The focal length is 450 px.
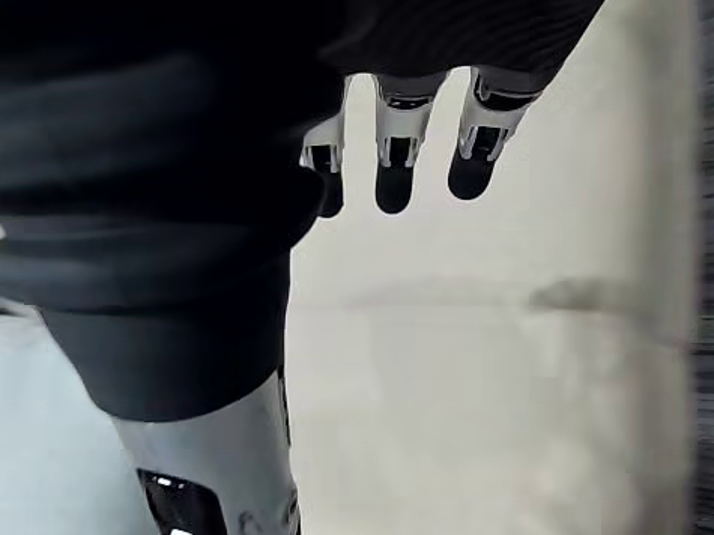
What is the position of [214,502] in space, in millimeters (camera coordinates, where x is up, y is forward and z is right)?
(-34, 62, -21)

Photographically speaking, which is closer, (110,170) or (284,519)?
(110,170)

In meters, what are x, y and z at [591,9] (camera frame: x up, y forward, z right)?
(0.041, 0.077, 0.037)

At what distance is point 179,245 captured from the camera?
49mm

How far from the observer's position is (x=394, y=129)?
15.5 cm

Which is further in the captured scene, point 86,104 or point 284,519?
point 284,519

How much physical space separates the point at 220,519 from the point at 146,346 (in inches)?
1.20

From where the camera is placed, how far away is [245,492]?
64 millimetres

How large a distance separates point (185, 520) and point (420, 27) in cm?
7.9

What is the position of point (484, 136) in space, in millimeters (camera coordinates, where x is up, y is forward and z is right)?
(42, 152, 41)

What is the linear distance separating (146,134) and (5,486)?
1.501 ft

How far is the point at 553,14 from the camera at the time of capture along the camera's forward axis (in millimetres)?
75

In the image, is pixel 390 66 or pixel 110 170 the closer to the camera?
pixel 110 170

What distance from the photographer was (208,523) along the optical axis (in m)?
0.06

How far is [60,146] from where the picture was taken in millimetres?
43

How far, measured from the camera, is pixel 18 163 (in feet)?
0.14

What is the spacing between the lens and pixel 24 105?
0.04 m

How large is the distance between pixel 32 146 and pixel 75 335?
0.89 inches

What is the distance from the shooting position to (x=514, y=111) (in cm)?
13.5

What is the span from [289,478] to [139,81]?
0.06 metres

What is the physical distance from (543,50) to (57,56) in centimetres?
7.6
